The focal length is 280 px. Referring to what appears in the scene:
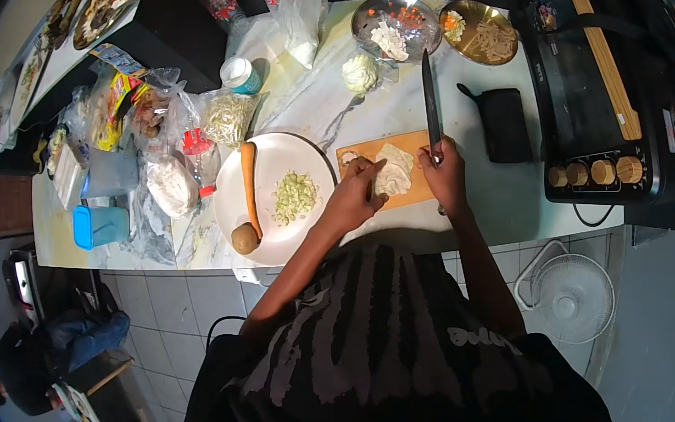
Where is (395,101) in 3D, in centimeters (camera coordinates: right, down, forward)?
(11.1, -22.2, 53.2)

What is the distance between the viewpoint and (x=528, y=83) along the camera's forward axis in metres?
0.501

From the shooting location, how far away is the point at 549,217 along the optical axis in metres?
0.504

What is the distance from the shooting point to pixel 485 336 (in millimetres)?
232

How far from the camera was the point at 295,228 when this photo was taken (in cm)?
55.5

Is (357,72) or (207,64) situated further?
(207,64)

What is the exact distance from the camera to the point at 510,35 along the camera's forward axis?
476mm

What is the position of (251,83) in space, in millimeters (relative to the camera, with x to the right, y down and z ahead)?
(-181, -253, 508)

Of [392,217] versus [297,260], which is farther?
[392,217]

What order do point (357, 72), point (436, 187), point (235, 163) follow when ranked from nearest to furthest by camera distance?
point (436, 187) → point (357, 72) → point (235, 163)

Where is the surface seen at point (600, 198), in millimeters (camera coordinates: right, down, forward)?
(637, -37, 465)

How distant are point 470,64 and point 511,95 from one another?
114 mm

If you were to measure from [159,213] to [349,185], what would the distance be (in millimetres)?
487

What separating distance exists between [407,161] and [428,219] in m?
0.121

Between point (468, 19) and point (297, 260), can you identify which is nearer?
point (297, 260)

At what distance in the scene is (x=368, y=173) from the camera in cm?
47.1

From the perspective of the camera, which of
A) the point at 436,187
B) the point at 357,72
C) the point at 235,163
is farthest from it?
the point at 235,163

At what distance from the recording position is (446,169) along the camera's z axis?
43.1cm

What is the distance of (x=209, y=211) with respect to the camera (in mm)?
580

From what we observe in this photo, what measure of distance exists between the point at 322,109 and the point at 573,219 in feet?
2.066

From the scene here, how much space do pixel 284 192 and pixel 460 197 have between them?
322mm

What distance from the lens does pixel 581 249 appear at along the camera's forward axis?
129.4 centimetres

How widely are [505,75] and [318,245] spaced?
0.554 metres
